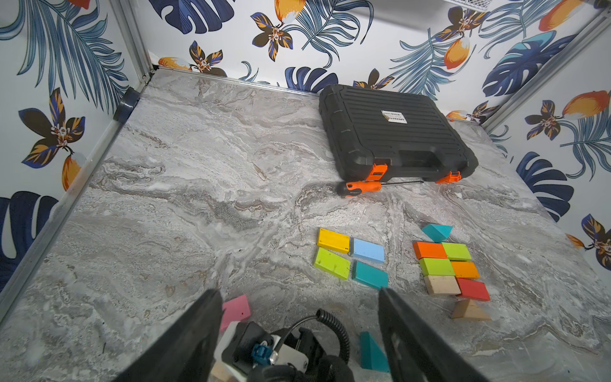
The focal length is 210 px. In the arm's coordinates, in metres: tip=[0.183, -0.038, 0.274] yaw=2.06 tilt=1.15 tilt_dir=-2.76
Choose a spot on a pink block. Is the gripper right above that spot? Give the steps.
Pink block: pixel (235, 309)
Where the gripper would land: (256, 340)
Gap right in the image ≈ -0.034 m
Gap up in the image ≈ 0.033 m
Image right, in the arm's axes = (cos(yaw), sin(yaw)) = (cos(2.06), sin(2.06)) = (-0.470, 0.883)
Image up, in the arm's axes = (-sin(yaw), cos(yaw)) = (-0.883, -0.470)
Move = gap right × image right + gap up × image up = -0.034 × (-0.470, 0.883) + 0.033 × (-0.883, -0.470) = (-0.013, -0.046) m
Target = tip + move = (0.183, -0.038) + (-0.013, -0.046) = (0.170, -0.084) m
Distance to move = √((-0.013)² + (-0.046)²) = 0.048 m
Lined up (within 0.02 m)? 0.048 ≥ 0.02, so no
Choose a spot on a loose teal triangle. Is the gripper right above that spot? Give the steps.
Loose teal triangle: pixel (371, 353)
Where the gripper would land: (256, 340)
Gap right in the image ≈ 0.162 m
Gap up in the image ≈ -0.014 m
Image right, in the arm's axes = (cos(yaw), sin(yaw)) = (cos(2.06), sin(2.06)) = (-0.470, 0.883)
Image up, in the arm's axes = (-sin(yaw), cos(yaw)) = (-0.883, -0.470)
Move = gap right × image right + gap up × image up = 0.162 × (-0.470, 0.883) + (-0.014) × (-0.883, -0.470) = (-0.064, 0.150) m
Target = tip + move = (0.183, -0.038) + (-0.064, 0.150) = (0.119, 0.112) m
Distance to move = √((-0.064)² + 0.150²) = 0.163 m
Lined up (within 0.02 m)? 0.163 ≥ 0.02, so no
